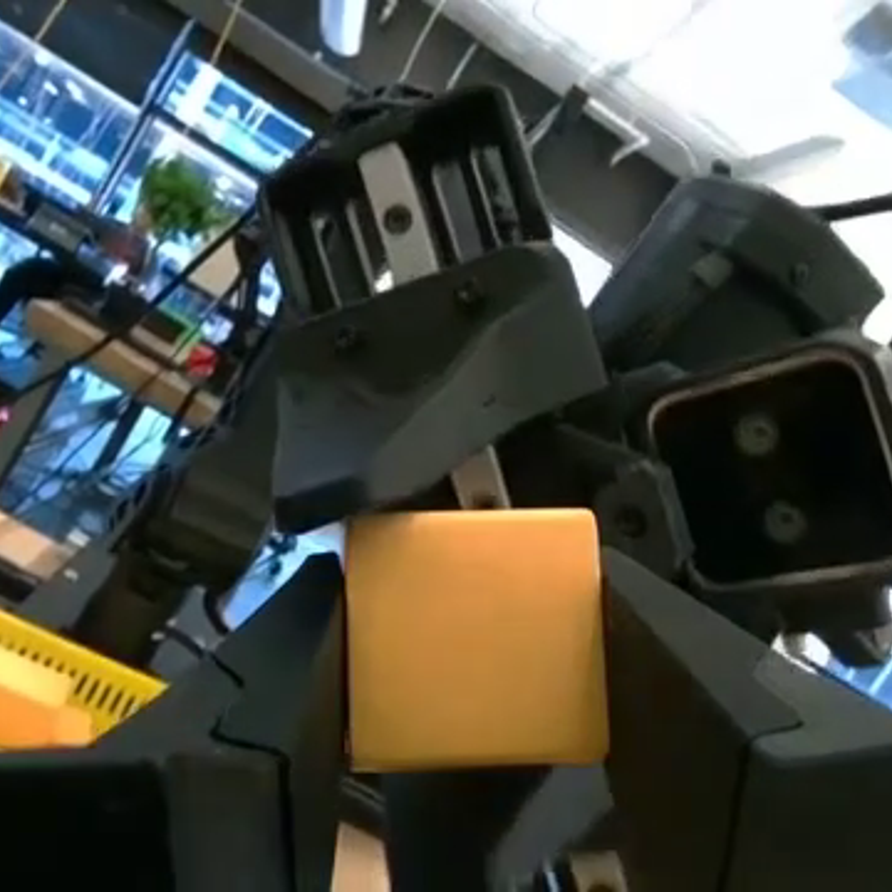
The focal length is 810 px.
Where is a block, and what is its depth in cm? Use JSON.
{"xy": [476, 642], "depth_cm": 9.1}
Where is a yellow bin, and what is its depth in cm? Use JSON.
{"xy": [112, 690], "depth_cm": 44.2}
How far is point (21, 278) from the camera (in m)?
3.282
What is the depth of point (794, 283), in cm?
21.1
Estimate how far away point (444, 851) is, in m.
0.109
